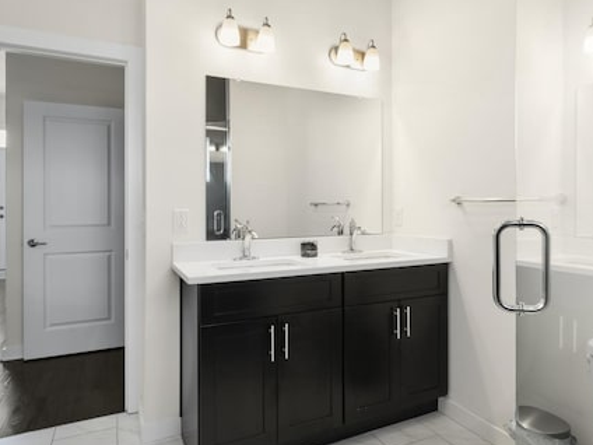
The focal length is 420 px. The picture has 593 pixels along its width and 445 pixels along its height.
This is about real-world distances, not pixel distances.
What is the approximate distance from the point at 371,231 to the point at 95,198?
238 cm

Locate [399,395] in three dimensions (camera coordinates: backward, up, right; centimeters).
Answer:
(-224, -94, 56)

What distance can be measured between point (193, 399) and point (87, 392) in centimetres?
135

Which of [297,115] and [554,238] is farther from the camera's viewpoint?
[297,115]

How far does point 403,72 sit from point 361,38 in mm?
363

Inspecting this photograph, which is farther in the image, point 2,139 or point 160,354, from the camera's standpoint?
point 2,139

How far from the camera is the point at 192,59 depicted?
2323mm

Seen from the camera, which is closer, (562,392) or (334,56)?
(562,392)

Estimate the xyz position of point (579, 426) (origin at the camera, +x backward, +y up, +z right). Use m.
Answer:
(-1.11, -0.57, 0.79)

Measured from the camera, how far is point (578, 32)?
1.08m

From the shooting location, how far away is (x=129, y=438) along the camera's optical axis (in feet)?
7.49

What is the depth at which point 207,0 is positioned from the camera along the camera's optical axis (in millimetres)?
2351

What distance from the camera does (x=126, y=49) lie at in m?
2.44

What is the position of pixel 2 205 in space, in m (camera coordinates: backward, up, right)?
(-7.10, 0.29, -4.64)

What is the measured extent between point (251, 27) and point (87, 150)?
198cm

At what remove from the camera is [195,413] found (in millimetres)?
1873

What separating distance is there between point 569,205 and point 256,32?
199 centimetres

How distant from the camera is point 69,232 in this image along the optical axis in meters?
3.60

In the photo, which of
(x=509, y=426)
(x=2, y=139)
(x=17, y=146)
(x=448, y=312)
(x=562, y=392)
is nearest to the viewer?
(x=562, y=392)

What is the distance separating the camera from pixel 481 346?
2.17 meters

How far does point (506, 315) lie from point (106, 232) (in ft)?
10.4

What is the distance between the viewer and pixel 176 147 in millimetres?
2292

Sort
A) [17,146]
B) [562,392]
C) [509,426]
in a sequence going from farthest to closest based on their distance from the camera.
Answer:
[17,146], [509,426], [562,392]
